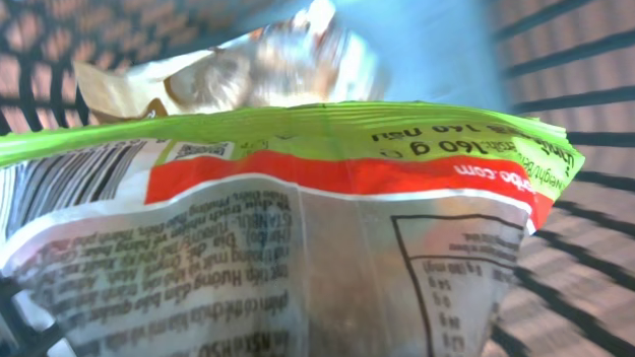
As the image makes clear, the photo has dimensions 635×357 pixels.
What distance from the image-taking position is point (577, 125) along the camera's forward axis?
9.92 inches

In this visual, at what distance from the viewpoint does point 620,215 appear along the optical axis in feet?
0.66

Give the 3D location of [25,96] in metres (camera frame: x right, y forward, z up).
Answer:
(-0.193, 0.218, 0.054)

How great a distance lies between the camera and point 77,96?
0.26 metres

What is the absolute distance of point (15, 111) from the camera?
0.21m

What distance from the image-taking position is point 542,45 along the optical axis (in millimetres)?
263

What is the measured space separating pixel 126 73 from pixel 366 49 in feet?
0.73

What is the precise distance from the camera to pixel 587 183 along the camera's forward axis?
9.37 inches

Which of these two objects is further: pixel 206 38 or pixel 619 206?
pixel 206 38

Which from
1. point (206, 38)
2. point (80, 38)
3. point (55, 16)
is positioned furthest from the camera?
point (206, 38)

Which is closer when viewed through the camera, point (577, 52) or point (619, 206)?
point (619, 206)

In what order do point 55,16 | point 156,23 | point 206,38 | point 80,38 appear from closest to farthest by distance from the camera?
point 55,16 < point 80,38 < point 156,23 < point 206,38

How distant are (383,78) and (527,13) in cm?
12.9

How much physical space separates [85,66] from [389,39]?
10.49 inches

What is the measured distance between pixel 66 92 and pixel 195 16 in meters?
0.12

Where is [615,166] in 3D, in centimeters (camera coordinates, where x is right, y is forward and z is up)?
(20.5, 22.3, 0.8)

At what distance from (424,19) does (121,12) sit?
0.26m

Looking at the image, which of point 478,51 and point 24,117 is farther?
point 478,51

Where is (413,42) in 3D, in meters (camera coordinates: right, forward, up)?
(0.095, 0.325, 0.135)

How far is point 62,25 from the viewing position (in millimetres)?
213

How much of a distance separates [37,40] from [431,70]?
0.32 m

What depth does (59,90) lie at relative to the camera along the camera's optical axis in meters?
0.24

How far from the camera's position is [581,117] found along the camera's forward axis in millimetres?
246
